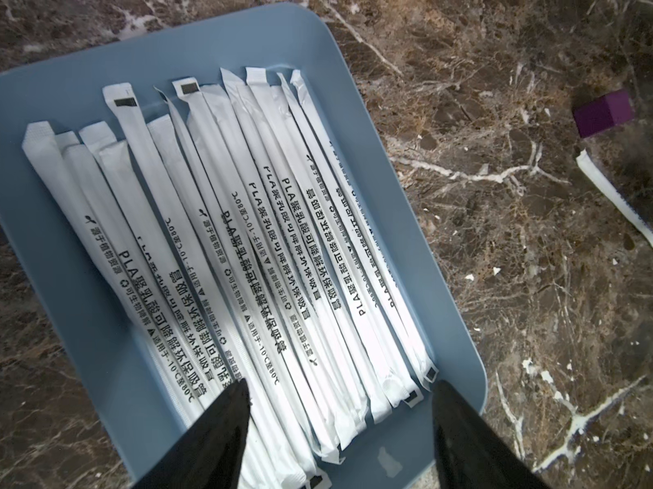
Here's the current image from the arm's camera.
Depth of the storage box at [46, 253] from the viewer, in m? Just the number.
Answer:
0.136
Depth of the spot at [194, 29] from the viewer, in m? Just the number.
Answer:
0.149
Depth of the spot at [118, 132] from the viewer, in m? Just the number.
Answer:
0.167
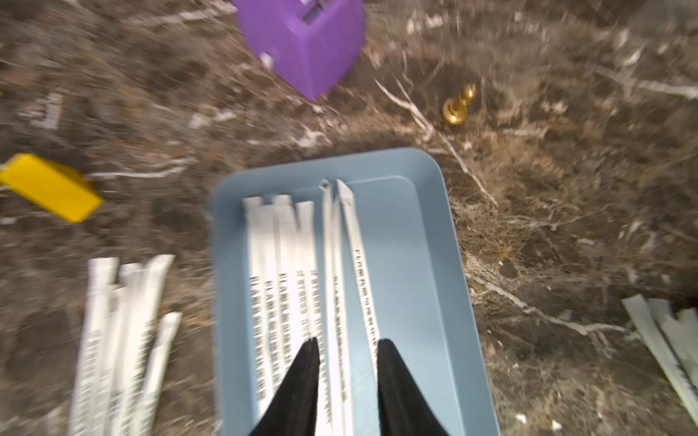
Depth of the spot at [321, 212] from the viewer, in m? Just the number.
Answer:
0.230
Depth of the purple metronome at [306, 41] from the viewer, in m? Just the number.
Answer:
0.197
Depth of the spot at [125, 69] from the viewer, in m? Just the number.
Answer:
0.261
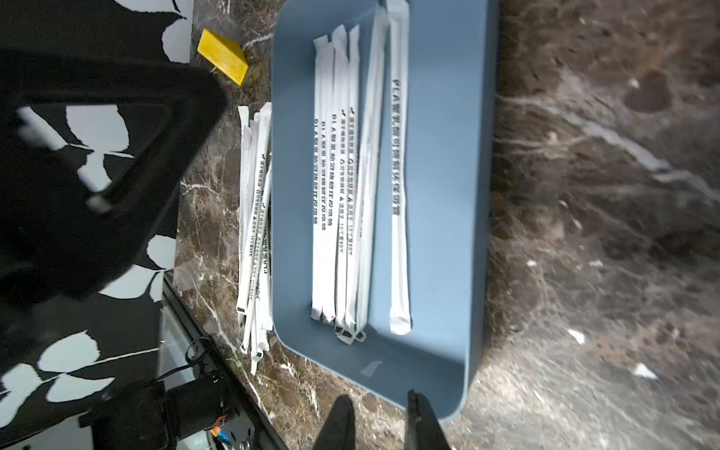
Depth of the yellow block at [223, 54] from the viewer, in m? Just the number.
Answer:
0.374
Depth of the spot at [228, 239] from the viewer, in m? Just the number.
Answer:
0.424
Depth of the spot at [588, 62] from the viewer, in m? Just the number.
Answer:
0.145
